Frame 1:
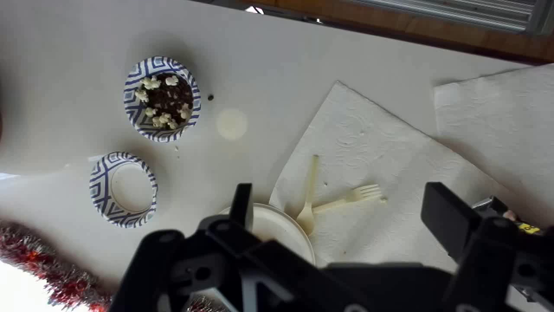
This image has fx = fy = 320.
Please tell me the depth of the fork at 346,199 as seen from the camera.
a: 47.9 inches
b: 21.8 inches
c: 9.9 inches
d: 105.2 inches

b

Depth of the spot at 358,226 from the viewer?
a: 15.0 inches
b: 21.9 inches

b

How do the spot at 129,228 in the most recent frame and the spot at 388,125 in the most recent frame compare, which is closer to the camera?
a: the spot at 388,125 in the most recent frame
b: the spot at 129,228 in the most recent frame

a

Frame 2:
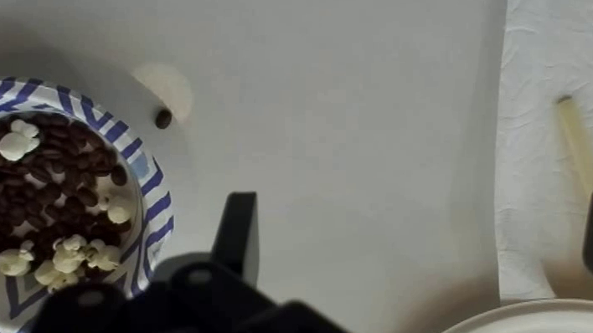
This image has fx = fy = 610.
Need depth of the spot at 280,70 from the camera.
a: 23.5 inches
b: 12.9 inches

b

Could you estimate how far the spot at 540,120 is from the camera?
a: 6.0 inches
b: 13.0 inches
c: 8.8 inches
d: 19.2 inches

b

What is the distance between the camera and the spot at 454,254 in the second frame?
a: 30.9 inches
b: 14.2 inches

b

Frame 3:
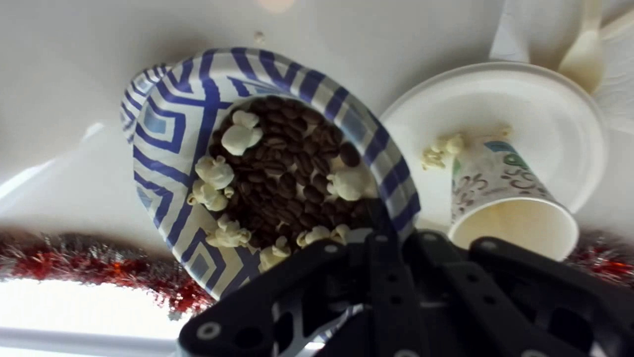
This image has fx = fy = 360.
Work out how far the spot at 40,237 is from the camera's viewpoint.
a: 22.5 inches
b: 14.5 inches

a

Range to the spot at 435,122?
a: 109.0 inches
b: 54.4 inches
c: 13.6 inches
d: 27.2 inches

c

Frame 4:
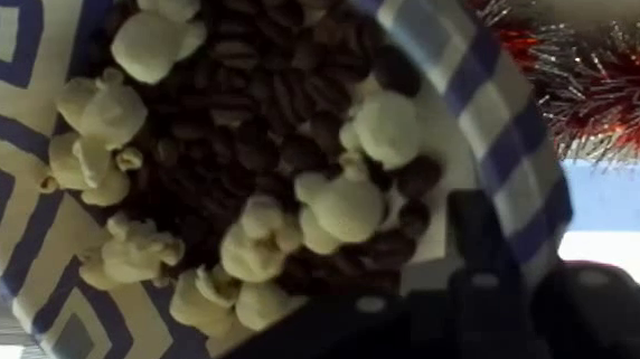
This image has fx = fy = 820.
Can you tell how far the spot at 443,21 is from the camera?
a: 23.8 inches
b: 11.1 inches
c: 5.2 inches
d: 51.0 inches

c

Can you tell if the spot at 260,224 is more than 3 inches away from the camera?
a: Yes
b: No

a

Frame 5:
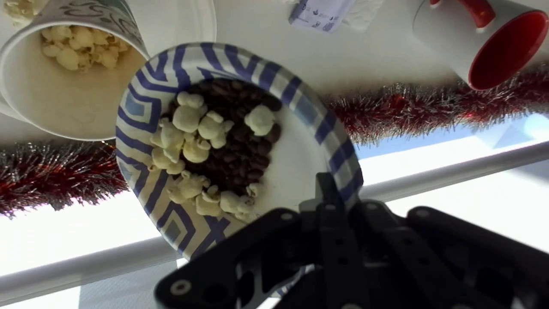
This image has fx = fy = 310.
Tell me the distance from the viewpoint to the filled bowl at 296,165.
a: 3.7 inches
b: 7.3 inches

b

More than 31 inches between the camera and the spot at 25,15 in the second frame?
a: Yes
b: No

b

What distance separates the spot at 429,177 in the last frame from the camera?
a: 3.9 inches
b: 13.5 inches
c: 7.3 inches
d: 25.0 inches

d

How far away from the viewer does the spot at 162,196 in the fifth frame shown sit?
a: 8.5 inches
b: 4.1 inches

a

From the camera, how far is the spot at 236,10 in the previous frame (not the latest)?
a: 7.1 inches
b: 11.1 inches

a

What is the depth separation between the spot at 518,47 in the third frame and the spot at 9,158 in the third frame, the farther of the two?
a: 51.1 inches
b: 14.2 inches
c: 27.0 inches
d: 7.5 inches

d

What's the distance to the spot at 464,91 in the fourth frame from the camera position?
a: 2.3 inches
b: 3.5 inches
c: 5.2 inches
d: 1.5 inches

c

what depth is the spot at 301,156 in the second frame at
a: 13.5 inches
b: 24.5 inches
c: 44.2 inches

a

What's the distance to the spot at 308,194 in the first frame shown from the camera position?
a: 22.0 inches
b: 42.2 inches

a

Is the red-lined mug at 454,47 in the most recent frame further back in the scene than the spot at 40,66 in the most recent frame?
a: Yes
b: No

a

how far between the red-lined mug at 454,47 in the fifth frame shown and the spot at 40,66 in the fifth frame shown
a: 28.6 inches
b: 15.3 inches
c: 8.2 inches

b

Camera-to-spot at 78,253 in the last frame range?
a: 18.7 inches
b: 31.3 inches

a

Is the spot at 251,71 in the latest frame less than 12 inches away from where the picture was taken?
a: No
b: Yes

b

